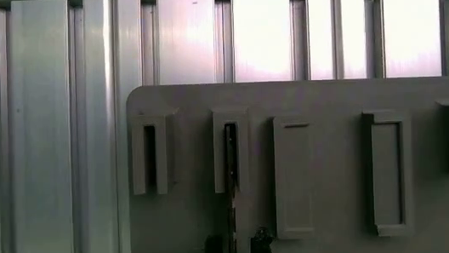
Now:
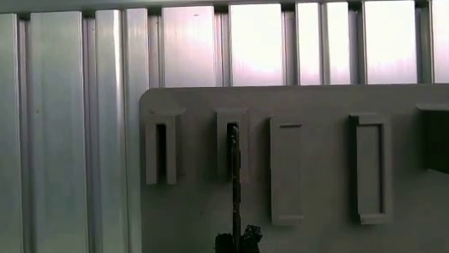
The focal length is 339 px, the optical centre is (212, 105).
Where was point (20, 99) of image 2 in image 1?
[0, 96]
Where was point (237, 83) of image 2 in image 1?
[240, 79]
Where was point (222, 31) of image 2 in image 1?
[223, 22]
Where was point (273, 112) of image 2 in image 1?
[276, 111]
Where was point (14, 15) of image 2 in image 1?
out of view
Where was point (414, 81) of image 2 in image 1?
[438, 74]
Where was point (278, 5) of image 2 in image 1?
out of view
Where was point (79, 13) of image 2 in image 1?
[65, 1]
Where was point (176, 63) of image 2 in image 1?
[172, 57]
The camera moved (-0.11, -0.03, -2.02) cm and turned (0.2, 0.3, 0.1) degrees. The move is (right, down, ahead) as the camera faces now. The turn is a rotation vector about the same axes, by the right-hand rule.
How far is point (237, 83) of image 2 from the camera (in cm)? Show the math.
In image 1: (240, 79)
Lens distortion: small
With the camera's turn undone = (240, 79) rotated by (-0.2, -0.3, -0.1) degrees = (238, 80)
Shift in y = 80 - 83 = -3 px, too small to triangulate
Depth: about 19.8 cm
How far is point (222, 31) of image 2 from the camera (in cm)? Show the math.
In image 1: (223, 22)
Lens distortion: small
With the camera's turn undone = (223, 22) rotated by (-0.2, -0.3, -0.1) degrees = (221, 23)
Shift in y = 23 - 31 = -8 px, too small to triangulate
Depth: about 20.1 cm
